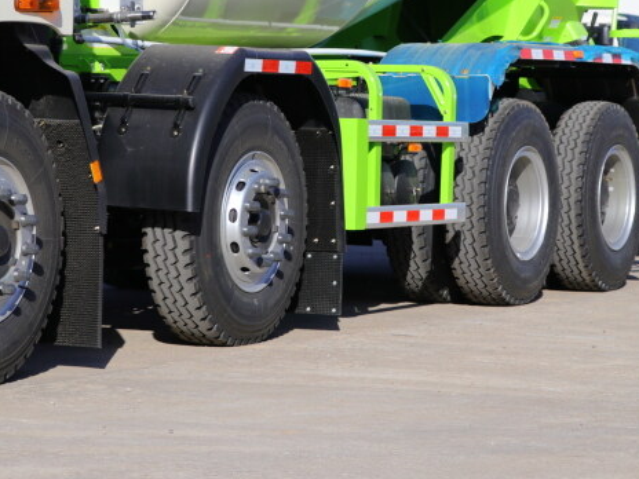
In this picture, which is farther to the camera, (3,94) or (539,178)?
(539,178)

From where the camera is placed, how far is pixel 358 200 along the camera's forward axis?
9210 millimetres

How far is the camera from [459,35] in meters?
11.8

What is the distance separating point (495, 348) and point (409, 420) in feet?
7.07

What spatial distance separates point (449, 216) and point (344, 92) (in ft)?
2.92

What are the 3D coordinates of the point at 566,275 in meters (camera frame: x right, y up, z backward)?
(1.50, -0.22, -11.52)

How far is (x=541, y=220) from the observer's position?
1103cm

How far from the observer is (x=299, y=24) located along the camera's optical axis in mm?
9619

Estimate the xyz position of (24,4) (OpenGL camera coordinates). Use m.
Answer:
(-1.14, 0.90, -7.27)

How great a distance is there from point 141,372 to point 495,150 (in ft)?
10.9

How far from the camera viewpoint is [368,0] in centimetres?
1011

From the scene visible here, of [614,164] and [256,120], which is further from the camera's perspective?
[614,164]

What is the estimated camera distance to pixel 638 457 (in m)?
6.08

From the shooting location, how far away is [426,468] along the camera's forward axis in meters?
5.82

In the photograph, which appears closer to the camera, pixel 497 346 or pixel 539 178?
pixel 497 346

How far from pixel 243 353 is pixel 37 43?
5.80 feet

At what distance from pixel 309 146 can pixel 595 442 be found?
10.1 ft

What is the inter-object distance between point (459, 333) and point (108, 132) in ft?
7.51

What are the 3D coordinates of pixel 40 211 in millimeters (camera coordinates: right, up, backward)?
(-1084, 110, -7356)

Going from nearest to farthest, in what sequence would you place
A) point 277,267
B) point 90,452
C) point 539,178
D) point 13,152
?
point 90,452 < point 13,152 < point 277,267 < point 539,178

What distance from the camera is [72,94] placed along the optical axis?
296 inches

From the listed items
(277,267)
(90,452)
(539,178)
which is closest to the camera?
(90,452)

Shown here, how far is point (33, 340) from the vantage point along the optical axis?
24.3 feet
